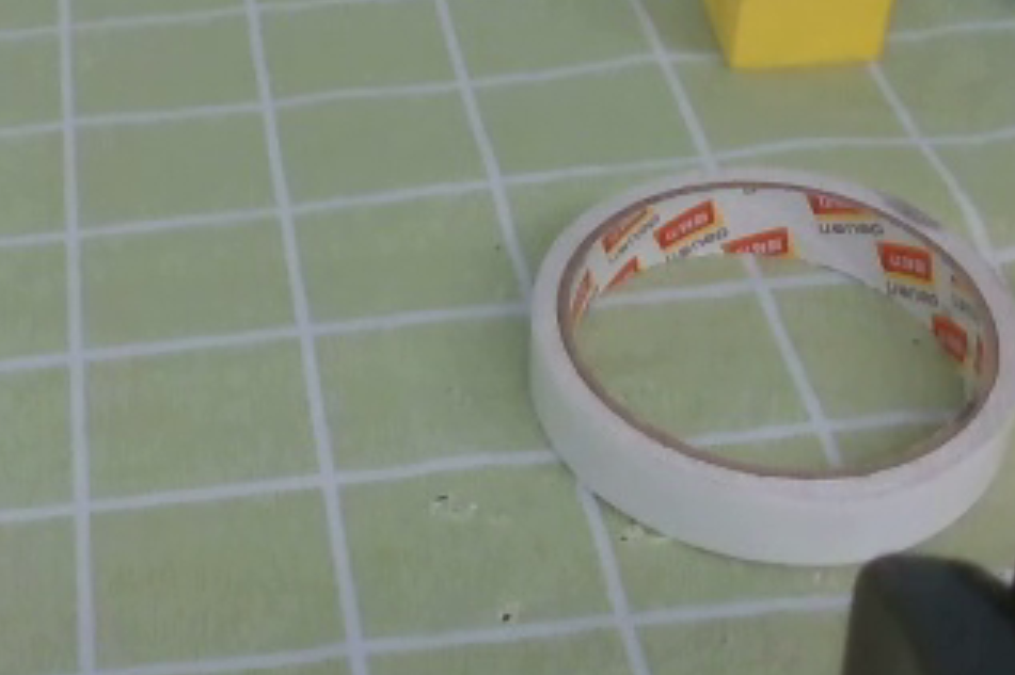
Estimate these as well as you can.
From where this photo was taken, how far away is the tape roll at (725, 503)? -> Roughly 35.5 cm.
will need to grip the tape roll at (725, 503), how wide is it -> Maybe 8.9 cm.
